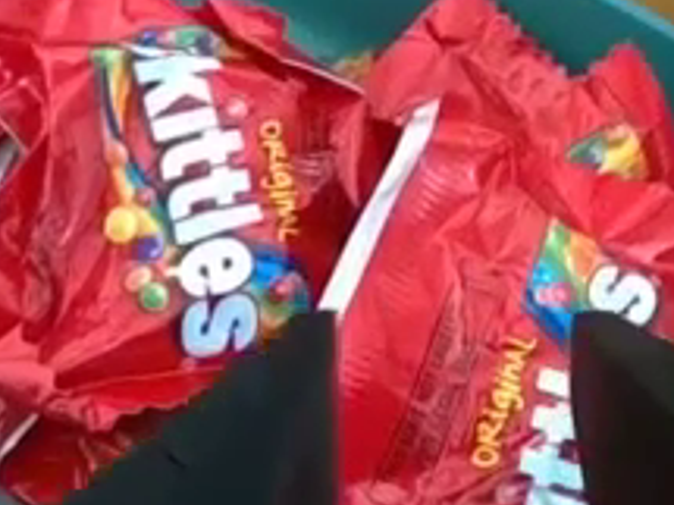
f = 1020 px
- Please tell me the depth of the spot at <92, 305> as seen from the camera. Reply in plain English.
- The spot at <92, 305> sits about 14.7 cm away.
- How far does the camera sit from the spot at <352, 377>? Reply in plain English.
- The depth is 14.3 cm.
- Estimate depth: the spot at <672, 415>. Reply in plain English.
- Maybe 7.9 cm.
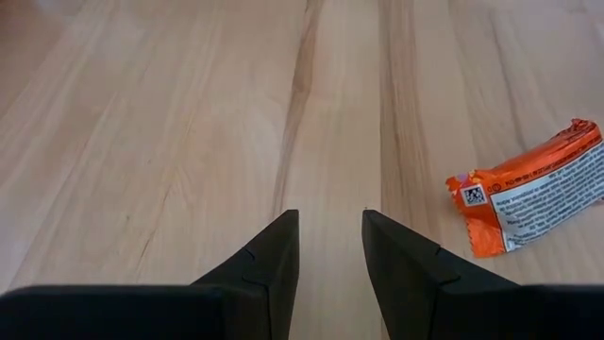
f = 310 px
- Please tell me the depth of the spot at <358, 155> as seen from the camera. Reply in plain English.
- The spot at <358, 155> sits about 14.7 cm away.
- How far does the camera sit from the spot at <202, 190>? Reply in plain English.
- The depth is 13.6 cm.
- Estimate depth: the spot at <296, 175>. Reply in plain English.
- Maybe 14.1 cm.
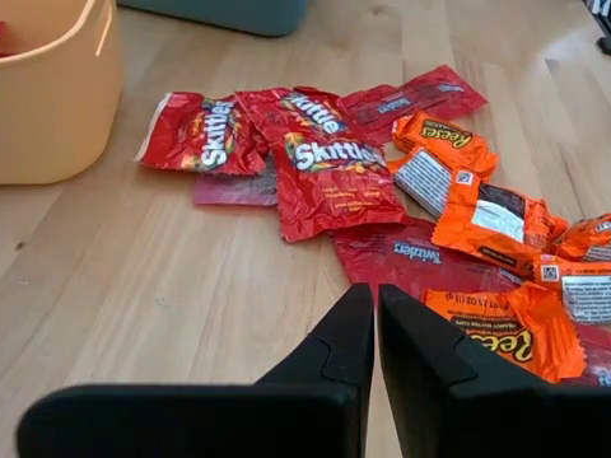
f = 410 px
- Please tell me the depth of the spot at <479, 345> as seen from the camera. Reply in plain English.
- The spot at <479, 345> sits about 6.8 cm away.
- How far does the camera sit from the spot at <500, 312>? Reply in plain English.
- The depth is 18.6 cm.
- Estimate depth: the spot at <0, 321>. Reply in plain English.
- Maybe 18.3 cm.
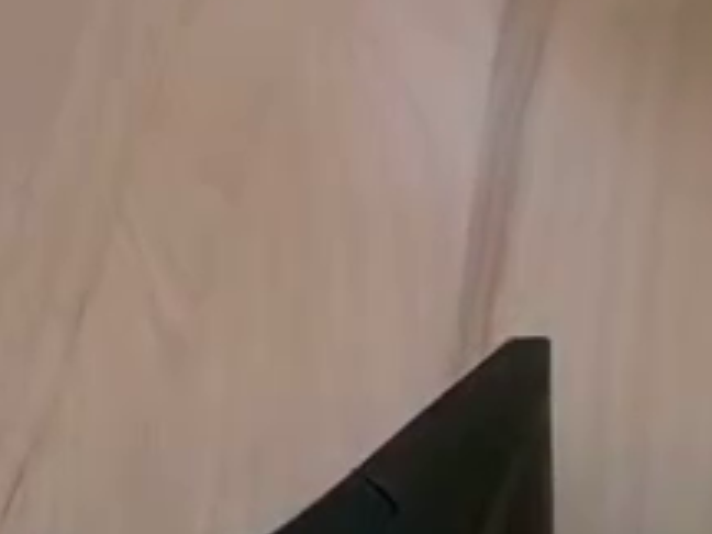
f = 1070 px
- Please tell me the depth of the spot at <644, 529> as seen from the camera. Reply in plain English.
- The spot at <644, 529> sits about 11.9 cm away.
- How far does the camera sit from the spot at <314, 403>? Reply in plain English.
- The depth is 13.3 cm.
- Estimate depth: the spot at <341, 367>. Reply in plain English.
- Maybe 13.4 cm.
